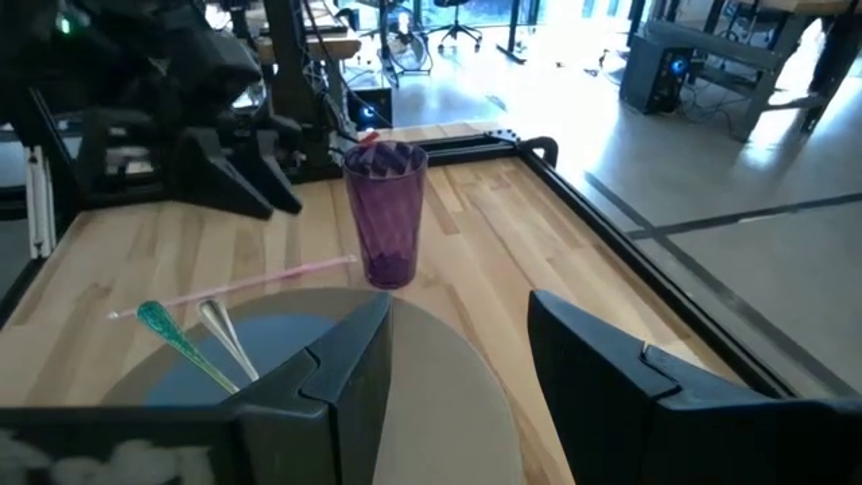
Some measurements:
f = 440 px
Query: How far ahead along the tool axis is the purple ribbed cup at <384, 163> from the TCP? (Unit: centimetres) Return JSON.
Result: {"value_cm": 39.2}
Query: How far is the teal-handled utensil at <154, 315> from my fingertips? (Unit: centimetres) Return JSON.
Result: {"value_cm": 34.6}
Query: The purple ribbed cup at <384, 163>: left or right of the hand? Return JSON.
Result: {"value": "left"}
